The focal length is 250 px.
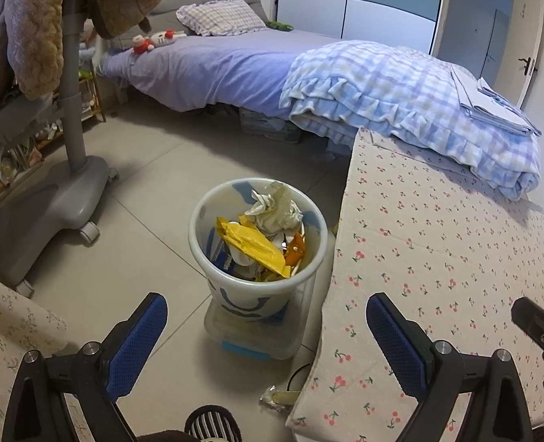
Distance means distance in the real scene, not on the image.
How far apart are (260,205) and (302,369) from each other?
373mm

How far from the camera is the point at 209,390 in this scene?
0.422m

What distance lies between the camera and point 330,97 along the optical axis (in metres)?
0.538

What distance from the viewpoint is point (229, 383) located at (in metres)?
0.438

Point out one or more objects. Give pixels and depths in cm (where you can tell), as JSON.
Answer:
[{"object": "white trash bin", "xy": [217, 211]}, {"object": "brown plush cloth", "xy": [38, 17]}, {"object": "clear plastic box", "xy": [252, 335]}, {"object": "purple sheet", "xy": [211, 66], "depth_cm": 78.0}, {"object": "crumpled white paper", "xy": [274, 211], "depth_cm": 35.2}, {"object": "cherry-pattern cloth", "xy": [458, 260], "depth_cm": 30.5}]

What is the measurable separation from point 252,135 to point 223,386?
0.986 meters

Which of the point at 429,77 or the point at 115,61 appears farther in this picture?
the point at 115,61

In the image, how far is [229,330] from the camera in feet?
1.342

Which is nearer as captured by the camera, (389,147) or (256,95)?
(389,147)

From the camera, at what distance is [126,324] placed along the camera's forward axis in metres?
0.074

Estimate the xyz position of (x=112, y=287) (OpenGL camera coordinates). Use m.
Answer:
(-0.437, -0.179, -0.561)

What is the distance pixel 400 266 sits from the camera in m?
0.295

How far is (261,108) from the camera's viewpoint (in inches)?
30.05

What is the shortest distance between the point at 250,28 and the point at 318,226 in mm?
1804

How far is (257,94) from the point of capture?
734 mm

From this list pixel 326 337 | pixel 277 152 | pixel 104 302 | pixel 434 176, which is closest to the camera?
pixel 326 337

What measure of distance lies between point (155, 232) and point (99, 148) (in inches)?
29.35

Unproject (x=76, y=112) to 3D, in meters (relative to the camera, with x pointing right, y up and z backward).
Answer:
(-0.643, 0.364, -0.569)
